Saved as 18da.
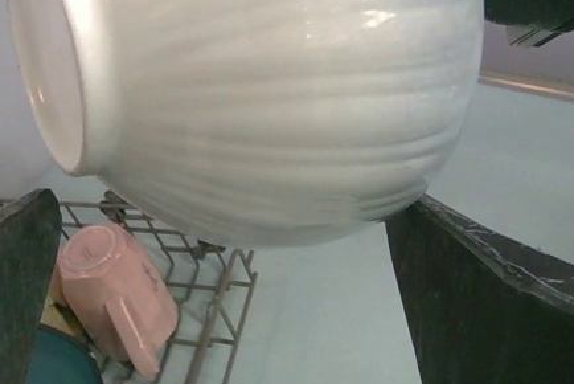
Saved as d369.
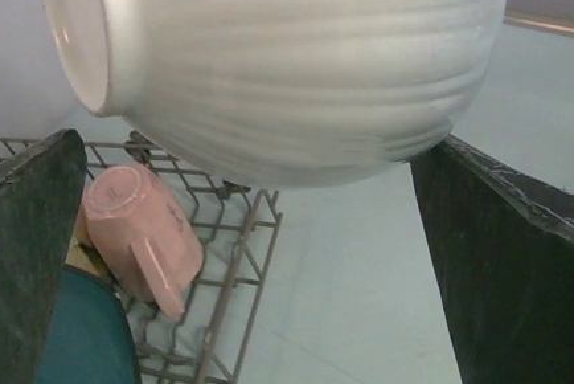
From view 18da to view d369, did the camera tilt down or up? Down
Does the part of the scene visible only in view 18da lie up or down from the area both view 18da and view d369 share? Up
